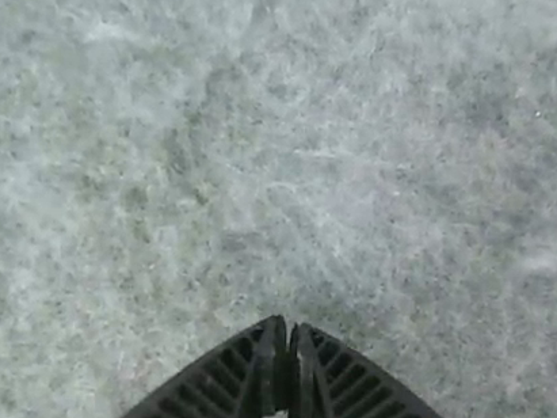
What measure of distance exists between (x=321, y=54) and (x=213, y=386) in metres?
0.085

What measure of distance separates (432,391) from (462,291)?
2.6cm

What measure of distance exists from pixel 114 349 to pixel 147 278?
0.055 feet

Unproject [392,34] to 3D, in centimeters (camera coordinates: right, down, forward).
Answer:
(2.9, -4.4, 15.5)

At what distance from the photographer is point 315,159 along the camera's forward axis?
0.485 feet

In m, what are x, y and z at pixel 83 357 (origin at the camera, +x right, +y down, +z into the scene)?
(-0.042, 0.032, 0.136)

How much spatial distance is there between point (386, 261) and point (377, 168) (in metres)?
0.023

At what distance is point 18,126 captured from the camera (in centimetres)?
14.1

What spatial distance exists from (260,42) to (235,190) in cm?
3.6

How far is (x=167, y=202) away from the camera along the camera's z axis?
0.467 feet

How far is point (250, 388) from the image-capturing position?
10.9cm

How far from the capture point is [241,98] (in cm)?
14.8

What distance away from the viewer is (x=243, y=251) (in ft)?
0.468

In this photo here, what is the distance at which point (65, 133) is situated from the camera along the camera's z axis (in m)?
0.142

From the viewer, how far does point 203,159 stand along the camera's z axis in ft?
0.474

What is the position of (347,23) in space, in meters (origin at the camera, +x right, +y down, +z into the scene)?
(0.017, -0.046, 0.154)

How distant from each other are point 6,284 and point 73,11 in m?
0.062

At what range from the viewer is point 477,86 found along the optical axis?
15.6 centimetres

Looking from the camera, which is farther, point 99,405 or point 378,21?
point 378,21
